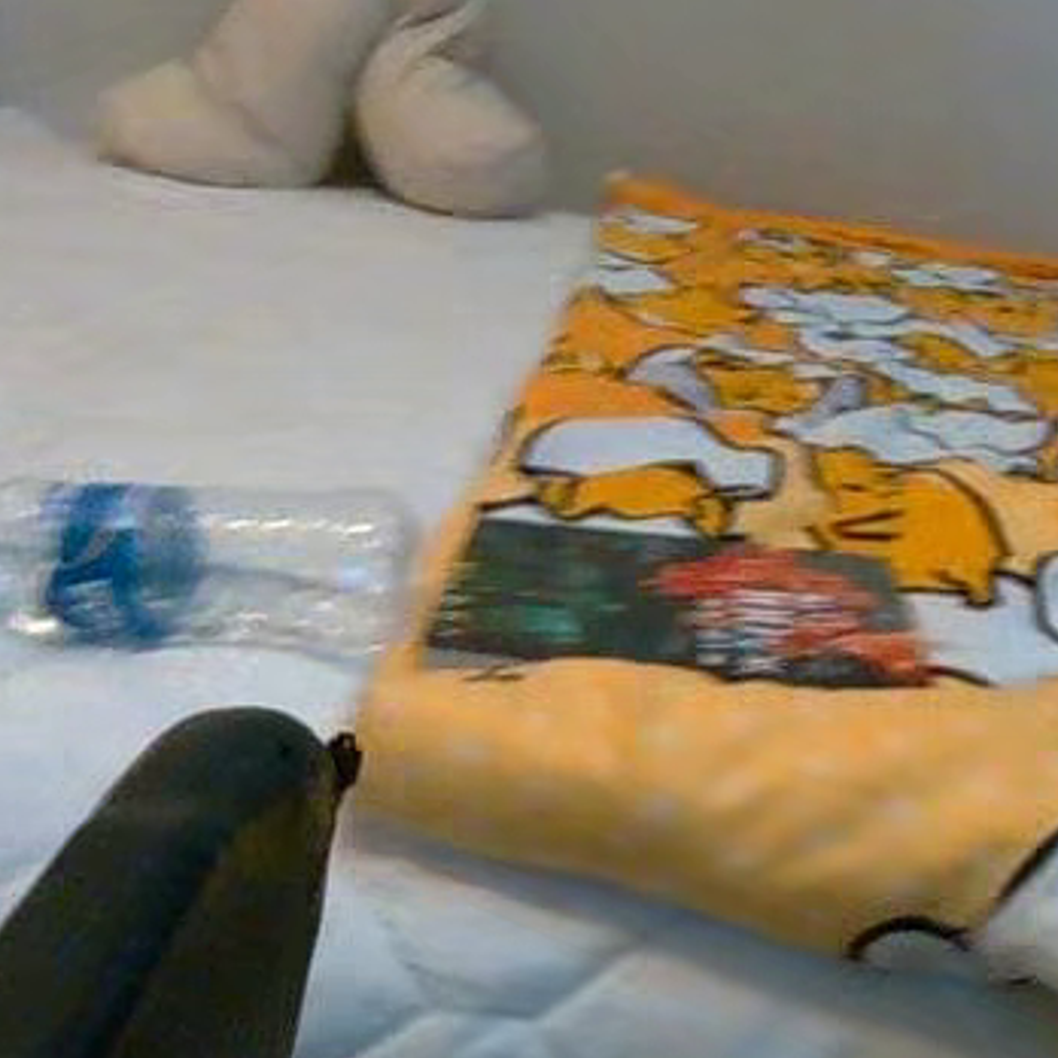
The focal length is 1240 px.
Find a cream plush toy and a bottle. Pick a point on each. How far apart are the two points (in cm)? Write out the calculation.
Cream plush toy: at (354, 16), depth ≈ 120.1 cm
Bottle: at (123, 563), depth ≈ 46.6 cm
Offset across the image ≈ 58.5 cm
Depth offset = 120.1 - 46.6 = 73.5 cm
Distance = √(offset across the image² + depth offset²) = √(58.5² + 73.5²) = 93.9 cm
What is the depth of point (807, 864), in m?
0.363
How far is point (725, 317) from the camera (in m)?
0.994
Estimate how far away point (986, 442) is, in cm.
78.9
